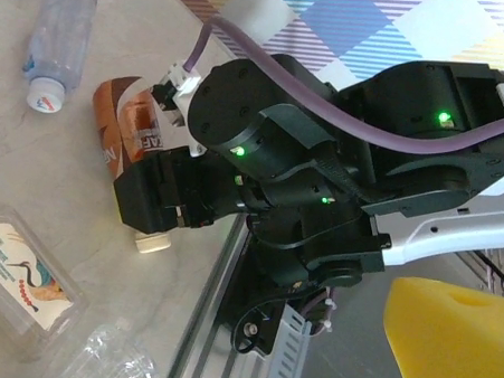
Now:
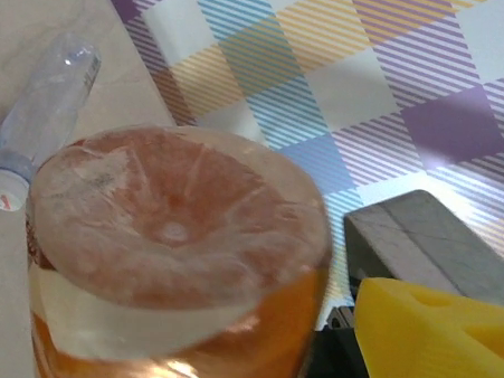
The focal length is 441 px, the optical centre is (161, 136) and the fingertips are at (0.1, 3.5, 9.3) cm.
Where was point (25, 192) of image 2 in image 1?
[62, 93]
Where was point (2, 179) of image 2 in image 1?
[41, 85]
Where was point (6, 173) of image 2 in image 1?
[42, 80]
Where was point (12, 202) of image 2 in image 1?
[54, 103]
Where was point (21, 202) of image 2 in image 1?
[61, 102]
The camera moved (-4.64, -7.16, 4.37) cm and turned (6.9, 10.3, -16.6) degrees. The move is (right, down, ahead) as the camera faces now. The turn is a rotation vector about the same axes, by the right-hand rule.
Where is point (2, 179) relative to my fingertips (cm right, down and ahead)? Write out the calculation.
Match in image 1: (41, 85)
Lens distortion: small
Corrected for the turn = (41, 85) rotated by (-6.9, -10.3, 16.6) degrees = (-33, 91)
Disparity in y = 91 - 179 = -88 px
Pixels from centre = 91 - 136 = -45 px
Depth = (focal length * move down - pixels from centre * move ahead) / disparity = (441 * (-7.16) - (-45) * 4.37) / (-88) = (-3157.56 - (-196.65)) / (-88) = -2960.91 / (-88) = 33.6 cm
Right of the camera = (x - centre x) * depth / focal length = (2 - 161) * 33.6 / 441 = -12.1 cm
Down from the camera = (y - centre y) * depth / focal length = (179 - 136) * 33.6 / 441 = 3.3 cm
Offset = (right, down, depth) - fingertips = (-12.1, 3.3, 33.6) - (0.1, 3.5, 9.3) = (-12.2, -0.2, 24.3) cm
Is that point where the fingertips would close? no
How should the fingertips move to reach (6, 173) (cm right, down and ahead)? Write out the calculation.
Match in image 1: (42, 80)
Lens distortion: small
Corrected for the turn = (42, 80) rotated by (-6.9, -10.3, 16.6) degrees = (-30, 86)
Disparity in y = 86 - 173 = -87 px
Pixels from centre = 86 - 136 = -50 px
Depth = (focal length * move down - pixels from centre * move ahead) / disparity = (441 * (-7.16) - (-50) * 4.37) / (-87) = (-3157.56 - (-218.5)) / (-87) = -2939.06 / (-87) = 33.8 cm
Right of the camera = (x - centre x) * depth / focal length = (6 - 161) * 33.8 / 441 = -11.9 cm
Down from the camera = (y - centre y) * depth / focal length = (173 - 136) * 33.8 / 441 = 2.8 cm
Offset = (right, down, depth) - fingertips = (-11.9, 2.8, 33.8) - (0.1, 3.5, 9.3) = (-12.0, -0.7, 24.5) cm
Is that point where the fingertips would close? no
